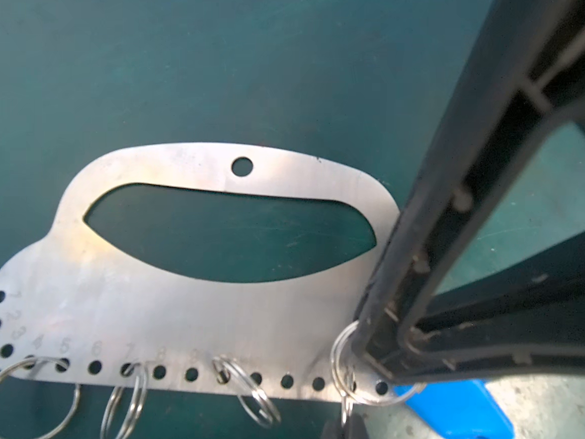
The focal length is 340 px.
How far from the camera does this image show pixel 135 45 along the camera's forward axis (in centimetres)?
15.4

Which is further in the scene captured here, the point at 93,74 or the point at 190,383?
the point at 93,74

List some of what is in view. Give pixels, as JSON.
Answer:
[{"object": "keyring", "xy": [260, 398]}, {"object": "wire ring", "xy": [336, 350]}]

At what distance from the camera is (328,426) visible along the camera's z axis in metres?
0.085

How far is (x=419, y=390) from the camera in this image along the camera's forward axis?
0.095 metres

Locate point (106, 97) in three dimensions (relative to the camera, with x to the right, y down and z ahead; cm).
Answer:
(-7.0, -4.4, 14.6)

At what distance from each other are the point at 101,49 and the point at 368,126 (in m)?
0.112

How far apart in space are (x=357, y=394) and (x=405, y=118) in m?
0.099

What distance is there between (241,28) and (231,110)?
0.038m

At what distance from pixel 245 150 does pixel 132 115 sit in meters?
0.046

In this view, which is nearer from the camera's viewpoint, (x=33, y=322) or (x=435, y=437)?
(x=435, y=437)

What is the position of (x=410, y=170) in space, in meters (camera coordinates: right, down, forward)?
(0.047, -0.017, 0.127)

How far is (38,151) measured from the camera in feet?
0.461

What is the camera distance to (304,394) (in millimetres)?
106

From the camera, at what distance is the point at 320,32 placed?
15.1 cm

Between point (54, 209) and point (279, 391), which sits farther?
point (54, 209)

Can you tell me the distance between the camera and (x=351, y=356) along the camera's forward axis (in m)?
0.107

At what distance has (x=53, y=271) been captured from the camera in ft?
0.410
